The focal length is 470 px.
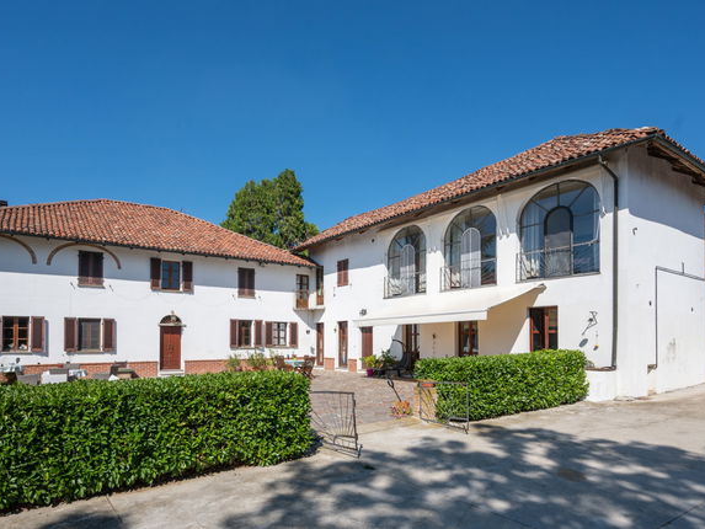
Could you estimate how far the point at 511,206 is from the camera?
1608 cm

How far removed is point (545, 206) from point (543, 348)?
442 cm

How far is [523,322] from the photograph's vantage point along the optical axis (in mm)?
15350

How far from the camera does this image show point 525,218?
51.6 ft

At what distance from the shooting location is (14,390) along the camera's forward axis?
17.2 feet

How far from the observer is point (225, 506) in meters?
5.22

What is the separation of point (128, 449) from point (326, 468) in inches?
107

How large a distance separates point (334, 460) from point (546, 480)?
9.47ft

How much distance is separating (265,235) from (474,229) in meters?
21.8

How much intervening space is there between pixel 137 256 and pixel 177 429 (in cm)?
1640

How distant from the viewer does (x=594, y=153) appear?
13002 millimetres

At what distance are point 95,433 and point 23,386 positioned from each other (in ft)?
3.97

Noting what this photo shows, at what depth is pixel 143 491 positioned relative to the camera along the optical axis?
18.3ft

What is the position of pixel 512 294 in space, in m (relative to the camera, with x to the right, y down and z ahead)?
(4.84, 0.92, 14.83)

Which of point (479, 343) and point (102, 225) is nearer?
point (479, 343)

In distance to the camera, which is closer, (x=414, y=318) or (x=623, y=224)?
(x=623, y=224)

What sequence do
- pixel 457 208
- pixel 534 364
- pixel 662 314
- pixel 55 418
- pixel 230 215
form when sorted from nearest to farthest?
pixel 55 418 → pixel 534 364 → pixel 662 314 → pixel 457 208 → pixel 230 215

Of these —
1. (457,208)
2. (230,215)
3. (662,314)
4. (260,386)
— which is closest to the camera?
(260,386)

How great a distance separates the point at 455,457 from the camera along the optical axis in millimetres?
7354

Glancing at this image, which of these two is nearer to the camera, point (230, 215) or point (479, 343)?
point (479, 343)

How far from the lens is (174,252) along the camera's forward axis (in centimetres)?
2102

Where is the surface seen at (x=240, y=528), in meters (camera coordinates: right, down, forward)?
(-1.13, 2.66, 4.67)

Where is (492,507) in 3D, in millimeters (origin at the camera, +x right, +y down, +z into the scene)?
(1560, 2727, 5441)
